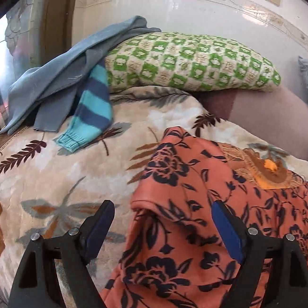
Range to the surface at (171, 231)? A rough figure will do. Answer in a sentence.

The surface at (171, 231) has a depth from the camera of 14 cm.

Camera-to-leafy blanket at (44, 189) range? A rough figure will do. Answer in a sentence.

The leafy blanket at (44, 189) lies at roughly 17 cm from the camera.

How much farther away does the surface at (82, 207) sit than the surface at (121, 283)? A rough figure will do. Answer in a sentence.

The surface at (82, 207) is more remote from the camera than the surface at (121, 283) by 7 cm.

What's the z-distance of the surface at (246, 176) from the camera? A rough figure will do. Answer in a sentence.

Measured from the camera, the surface at (246, 176) is 24 cm away.

